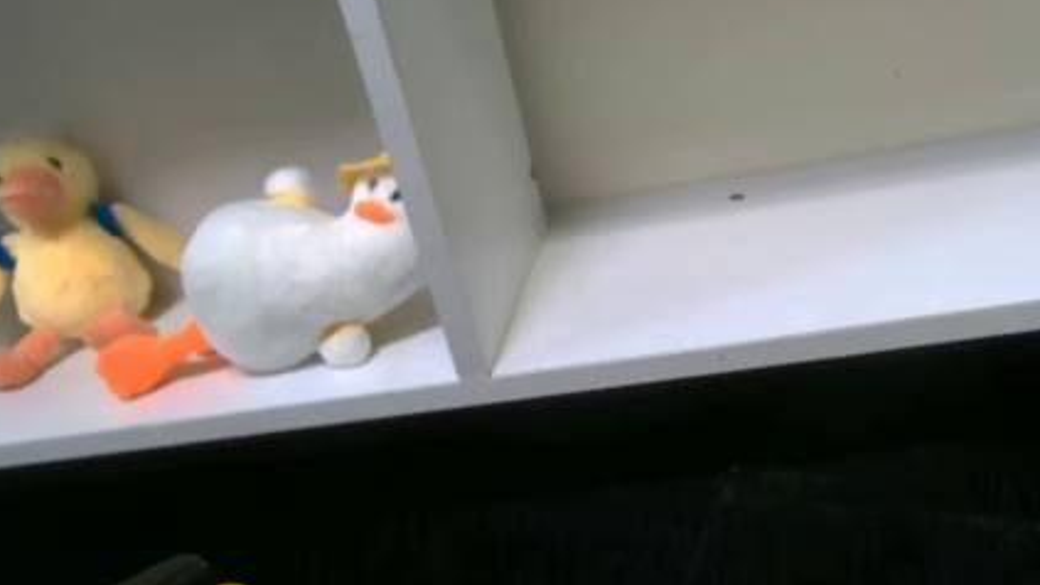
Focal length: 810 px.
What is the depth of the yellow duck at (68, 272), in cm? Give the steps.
True size ≈ 11.1 cm
Endpoints: (47, 364), (93, 168)
Size in the image = √((93 - 47)² + (364 - 168)²) = 201 px
Distance from the camera = focal length × true size / size in the image = 810 × 11.1 / 201 = 44.7 cm
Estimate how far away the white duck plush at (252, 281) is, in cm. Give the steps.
True size ≈ 7.6 cm
Endpoints: (241, 202), (266, 372)
Size in the image = √((266 - 241)² + (372 - 202)²) = 172 px
Distance from the camera = focal length × true size / size in the image = 810 × 7.6 / 172 = 35.8 cm
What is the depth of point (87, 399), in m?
0.387
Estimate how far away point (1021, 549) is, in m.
0.309
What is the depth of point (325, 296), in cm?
34.5
